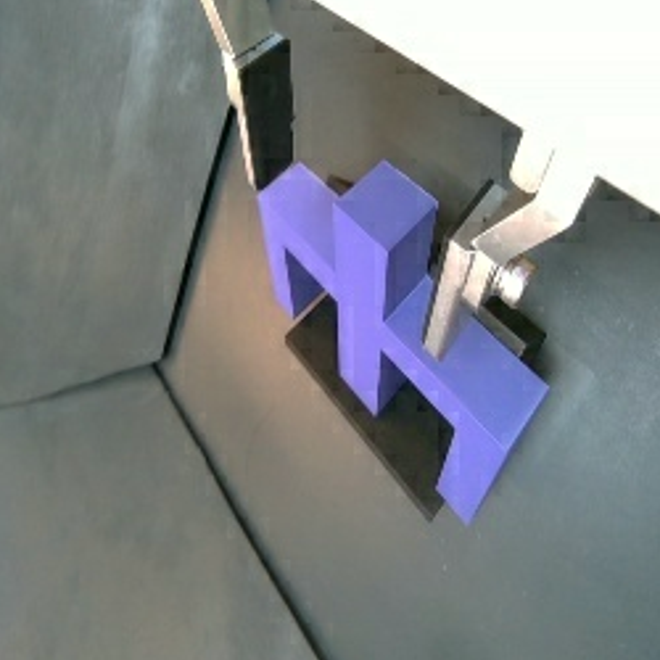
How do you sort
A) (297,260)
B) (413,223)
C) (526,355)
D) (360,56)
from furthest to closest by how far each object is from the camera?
(360,56)
(297,260)
(526,355)
(413,223)

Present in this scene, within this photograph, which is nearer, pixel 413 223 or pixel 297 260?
pixel 413 223

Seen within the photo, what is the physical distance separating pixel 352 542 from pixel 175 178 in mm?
261

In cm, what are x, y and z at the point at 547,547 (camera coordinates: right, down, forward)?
(11.3, 8.5, 21.3)

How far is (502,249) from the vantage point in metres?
0.102

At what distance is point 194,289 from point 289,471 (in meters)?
0.158

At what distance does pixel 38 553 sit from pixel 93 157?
10.20 inches

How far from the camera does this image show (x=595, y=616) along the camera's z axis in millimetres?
202

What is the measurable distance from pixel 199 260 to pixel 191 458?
13.6cm

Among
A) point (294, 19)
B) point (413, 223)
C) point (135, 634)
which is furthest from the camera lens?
point (135, 634)

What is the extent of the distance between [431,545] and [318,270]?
14.5cm

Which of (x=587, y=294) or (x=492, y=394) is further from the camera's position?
(x=587, y=294)

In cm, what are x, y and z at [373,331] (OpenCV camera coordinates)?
(2.0, 0.0, 19.1)

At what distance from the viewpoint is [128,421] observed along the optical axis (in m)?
0.397

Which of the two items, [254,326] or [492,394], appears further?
[254,326]

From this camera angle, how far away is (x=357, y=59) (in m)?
0.266

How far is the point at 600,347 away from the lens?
195 millimetres

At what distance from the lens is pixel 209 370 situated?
1.224 ft

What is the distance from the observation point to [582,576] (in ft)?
0.670

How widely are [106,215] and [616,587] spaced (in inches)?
15.91

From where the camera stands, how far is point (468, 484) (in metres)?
0.186

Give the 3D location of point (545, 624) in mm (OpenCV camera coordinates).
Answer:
(113, 116, 215)

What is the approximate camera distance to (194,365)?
15.24 inches
